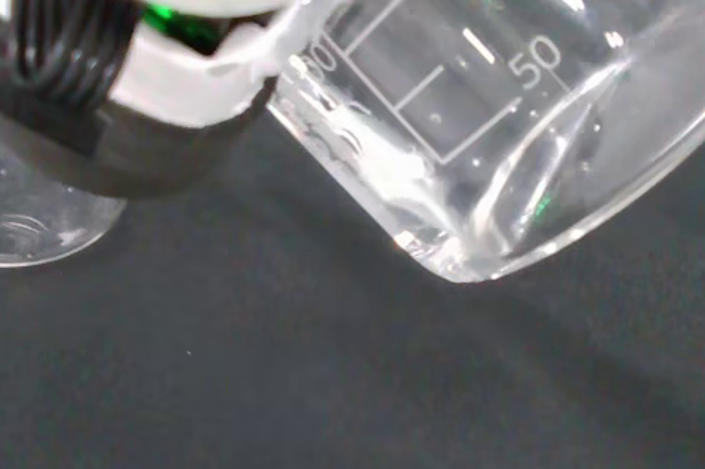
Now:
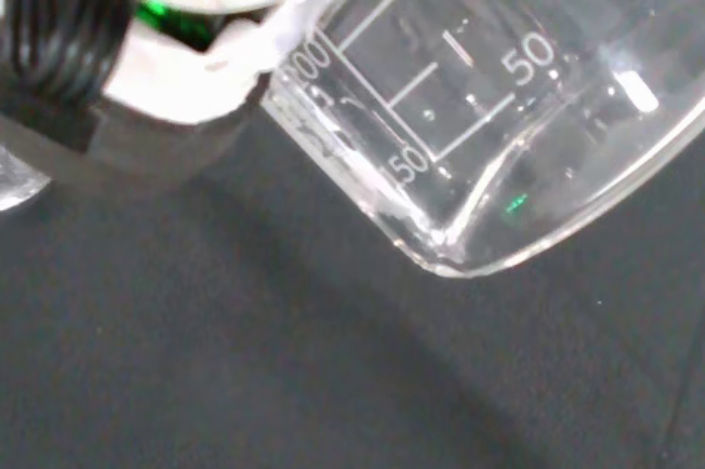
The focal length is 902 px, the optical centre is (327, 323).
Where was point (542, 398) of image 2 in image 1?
[698, 352]
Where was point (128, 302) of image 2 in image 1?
[212, 320]
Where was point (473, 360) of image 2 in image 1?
[605, 323]
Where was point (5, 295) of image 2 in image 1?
[88, 332]
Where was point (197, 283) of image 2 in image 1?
[281, 290]
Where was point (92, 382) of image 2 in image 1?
[187, 404]
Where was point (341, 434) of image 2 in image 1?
[465, 422]
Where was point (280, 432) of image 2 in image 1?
[396, 429]
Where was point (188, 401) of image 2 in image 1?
[290, 410]
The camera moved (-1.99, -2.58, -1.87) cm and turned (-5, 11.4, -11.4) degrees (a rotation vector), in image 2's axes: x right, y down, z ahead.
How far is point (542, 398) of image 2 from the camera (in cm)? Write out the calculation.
In image 1: (698, 352)
Lens distortion: small
With the camera's turn undone = (698, 352) rotated by (5, -11.4, 11.4) degrees = (498, 325)
Shift in y = 325 − 398 = -73 px
Pixels from centre = 325 − 323 = 2 px
Depth = (focal length × move down − pixels from centre × move ahead) ÷ shift = (902 × (-2.58) − 2 × (-1.87)) ÷ (-73) = (-2327.16 − (-3.74)) ÷ (-73) = -2323.42 ÷ (-73) = 31.8 cm
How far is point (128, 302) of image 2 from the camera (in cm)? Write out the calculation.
In image 1: (212, 320)
Lens distortion: small
With the camera's turn undone = (212, 320) rotated by (5, -11.4, 11.4) degrees = (33, 197)
Shift in y = 197 − 302 = -105 px
Pixels from centre = 197 − 323 = -126 px
Depth = (focal length × move down − pixels from centre × move ahead) ÷ shift = (902 × (-2.58) − (-126) × (-1.87)) ÷ (-105) = (-2327.16 − 235.62) ÷ (-105) = -2562.78 ÷ (-105) = 24.4 cm
